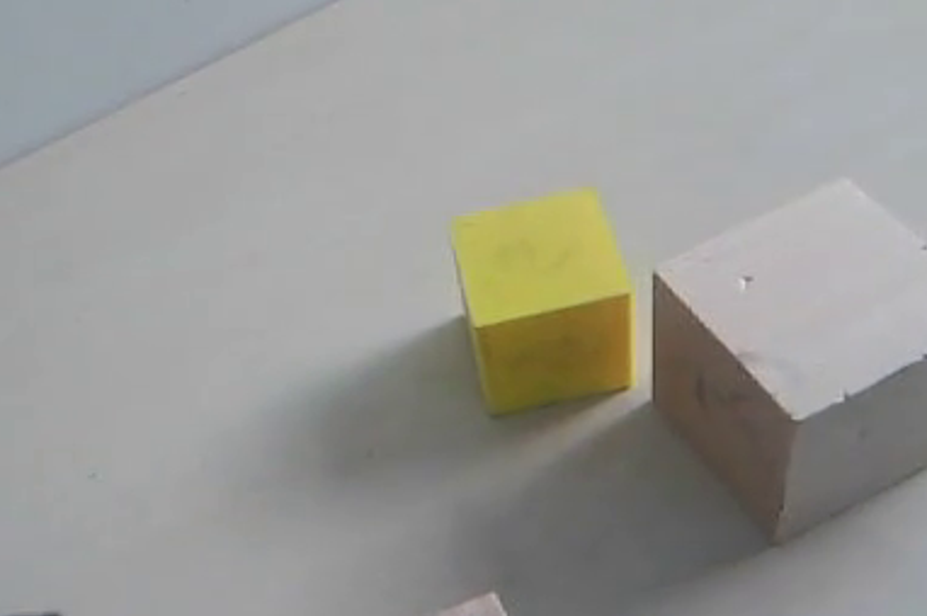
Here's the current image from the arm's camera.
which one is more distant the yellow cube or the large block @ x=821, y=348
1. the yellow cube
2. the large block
1
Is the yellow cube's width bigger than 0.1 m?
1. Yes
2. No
2
